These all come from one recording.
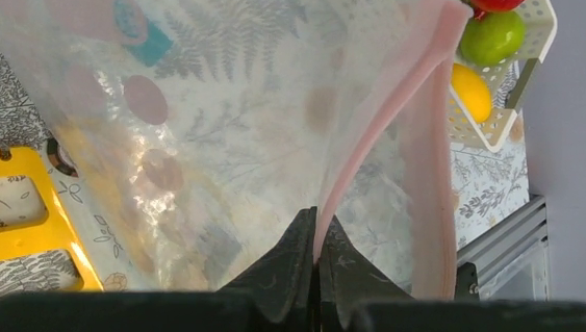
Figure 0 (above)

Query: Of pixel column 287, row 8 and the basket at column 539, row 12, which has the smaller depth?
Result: Pixel column 287, row 8
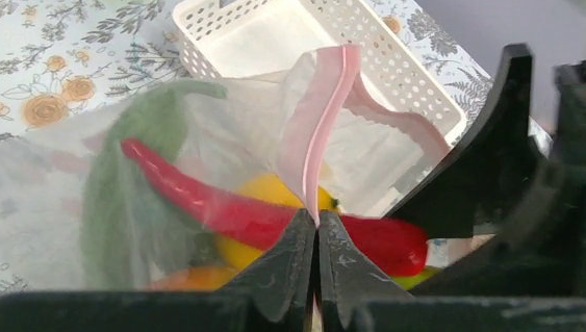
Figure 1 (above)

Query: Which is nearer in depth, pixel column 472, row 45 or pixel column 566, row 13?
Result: Pixel column 566, row 13
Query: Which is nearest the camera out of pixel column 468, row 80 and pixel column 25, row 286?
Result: Pixel column 25, row 286
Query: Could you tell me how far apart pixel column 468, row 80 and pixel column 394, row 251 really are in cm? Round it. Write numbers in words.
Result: Fifty-one centimetres
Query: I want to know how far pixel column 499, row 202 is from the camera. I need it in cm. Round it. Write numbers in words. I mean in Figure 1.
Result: Twenty-two centimetres
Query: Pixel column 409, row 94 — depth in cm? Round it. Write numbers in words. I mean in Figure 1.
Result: Fifty-six centimetres
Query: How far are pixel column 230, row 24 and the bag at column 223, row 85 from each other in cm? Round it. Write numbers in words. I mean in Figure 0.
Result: Four centimetres
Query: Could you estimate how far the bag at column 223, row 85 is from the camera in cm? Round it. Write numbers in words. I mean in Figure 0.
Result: Thirty-three centimetres
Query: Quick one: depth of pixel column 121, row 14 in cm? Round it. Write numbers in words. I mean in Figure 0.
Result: Thirty-two centimetres
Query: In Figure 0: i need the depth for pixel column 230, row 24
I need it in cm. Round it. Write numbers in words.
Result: Thirty-three centimetres
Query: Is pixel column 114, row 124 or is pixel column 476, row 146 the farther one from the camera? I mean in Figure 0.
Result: Pixel column 476, row 146
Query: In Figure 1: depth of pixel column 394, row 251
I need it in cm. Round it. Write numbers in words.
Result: Twenty-two centimetres
